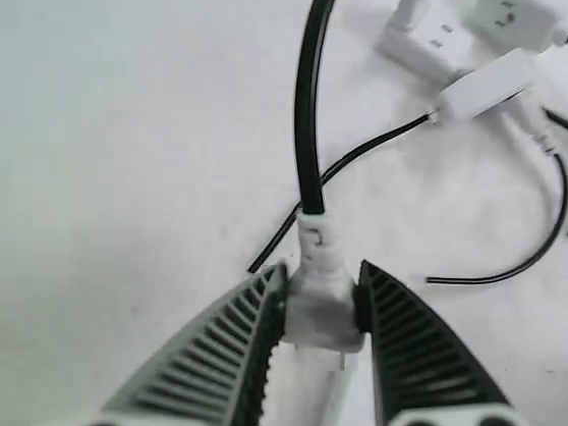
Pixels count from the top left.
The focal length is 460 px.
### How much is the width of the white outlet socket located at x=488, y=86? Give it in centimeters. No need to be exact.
Close to 2 cm.

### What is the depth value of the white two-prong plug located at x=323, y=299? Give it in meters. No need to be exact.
Depth: 0.12 m.

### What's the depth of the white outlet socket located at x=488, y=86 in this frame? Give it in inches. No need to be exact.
Approximately 9 in.

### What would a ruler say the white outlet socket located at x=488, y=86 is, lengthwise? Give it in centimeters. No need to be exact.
Around 5 cm long.

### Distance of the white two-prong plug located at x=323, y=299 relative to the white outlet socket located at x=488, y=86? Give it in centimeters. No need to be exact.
I get 16 cm.

